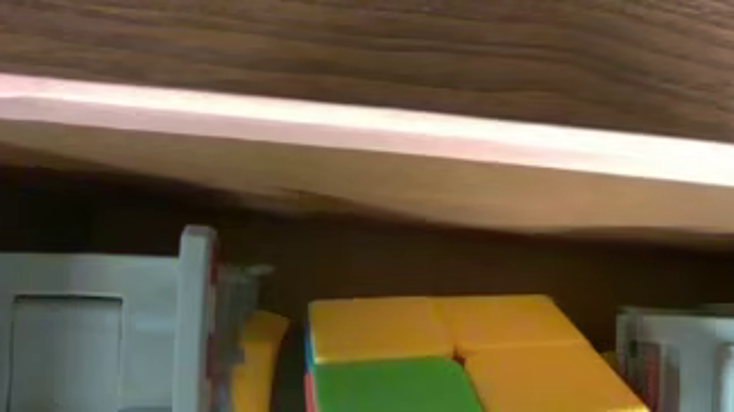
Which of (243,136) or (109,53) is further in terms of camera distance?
(109,53)

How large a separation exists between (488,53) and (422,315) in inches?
3.05

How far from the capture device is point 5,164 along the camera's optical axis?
14.0 cm

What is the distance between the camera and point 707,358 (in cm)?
11.3

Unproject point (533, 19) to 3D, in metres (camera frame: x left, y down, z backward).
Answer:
(-0.043, -0.048, -0.188)

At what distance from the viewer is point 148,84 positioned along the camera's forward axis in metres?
0.201

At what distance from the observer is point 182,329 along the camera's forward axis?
0.404 feet

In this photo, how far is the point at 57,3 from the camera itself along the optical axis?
207mm

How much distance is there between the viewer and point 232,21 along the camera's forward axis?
20.0 cm

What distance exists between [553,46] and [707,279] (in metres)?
0.071

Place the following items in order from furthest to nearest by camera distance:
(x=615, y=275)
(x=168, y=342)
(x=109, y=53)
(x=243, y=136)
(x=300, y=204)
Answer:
1. (x=109, y=53)
2. (x=615, y=275)
3. (x=300, y=204)
4. (x=168, y=342)
5. (x=243, y=136)

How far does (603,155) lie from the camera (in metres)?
0.092

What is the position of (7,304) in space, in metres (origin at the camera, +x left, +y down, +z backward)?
(0.056, 0.016, -0.127)

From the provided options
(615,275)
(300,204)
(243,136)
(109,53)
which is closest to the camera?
(243,136)

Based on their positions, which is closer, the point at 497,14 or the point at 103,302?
the point at 103,302

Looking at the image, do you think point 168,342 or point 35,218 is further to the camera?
point 35,218

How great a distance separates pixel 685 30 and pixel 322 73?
93 mm

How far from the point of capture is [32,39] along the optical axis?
20.7 centimetres

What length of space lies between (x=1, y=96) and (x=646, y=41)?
0.146 metres

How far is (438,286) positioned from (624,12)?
0.279 ft

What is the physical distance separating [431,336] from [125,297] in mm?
53

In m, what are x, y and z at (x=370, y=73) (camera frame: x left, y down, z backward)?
(-0.002, -0.033, -0.192)

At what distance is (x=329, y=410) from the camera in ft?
0.387
